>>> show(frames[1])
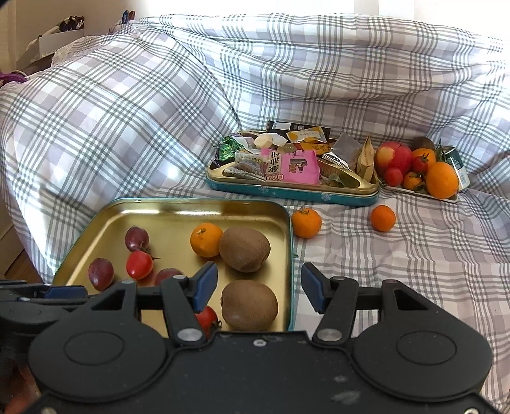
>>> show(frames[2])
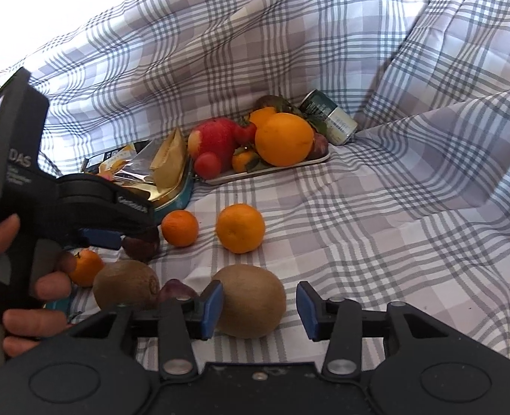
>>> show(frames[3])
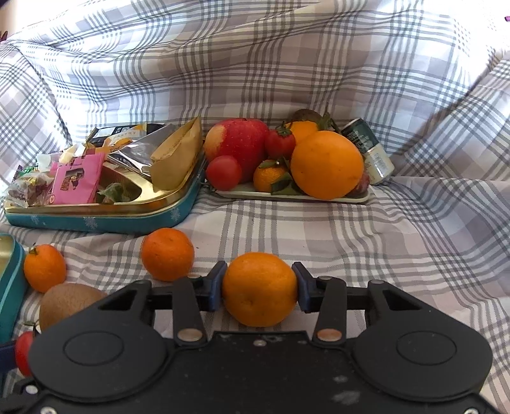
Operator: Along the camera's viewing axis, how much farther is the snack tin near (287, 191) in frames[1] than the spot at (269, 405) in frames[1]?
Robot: about 0.332 metres
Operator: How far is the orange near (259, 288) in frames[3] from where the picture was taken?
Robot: about 0.105 metres
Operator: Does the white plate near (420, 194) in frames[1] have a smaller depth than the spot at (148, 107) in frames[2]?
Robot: yes
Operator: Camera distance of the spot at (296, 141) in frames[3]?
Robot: about 0.234 metres
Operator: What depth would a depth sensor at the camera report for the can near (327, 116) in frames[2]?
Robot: about 0.412 metres
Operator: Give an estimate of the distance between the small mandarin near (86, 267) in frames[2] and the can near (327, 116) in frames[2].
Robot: about 0.389 metres
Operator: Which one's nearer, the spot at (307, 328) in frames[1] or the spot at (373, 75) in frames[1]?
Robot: the spot at (307, 328) in frames[1]
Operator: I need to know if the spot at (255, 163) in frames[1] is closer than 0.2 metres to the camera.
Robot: no
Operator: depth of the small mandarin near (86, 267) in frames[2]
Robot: about 0.250 metres
